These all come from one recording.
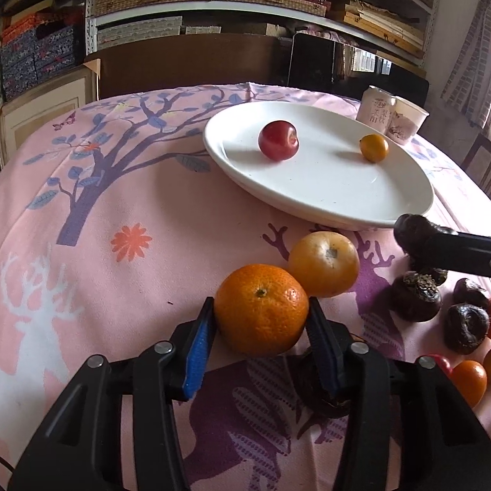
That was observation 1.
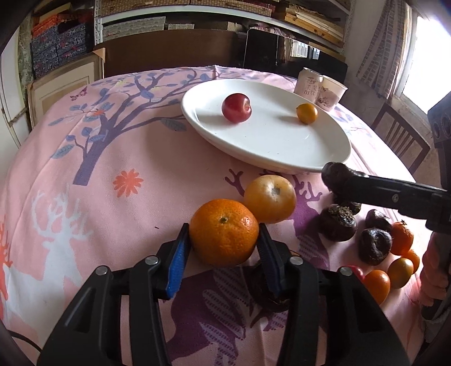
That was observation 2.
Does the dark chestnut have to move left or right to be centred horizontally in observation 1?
left
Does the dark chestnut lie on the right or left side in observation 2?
right
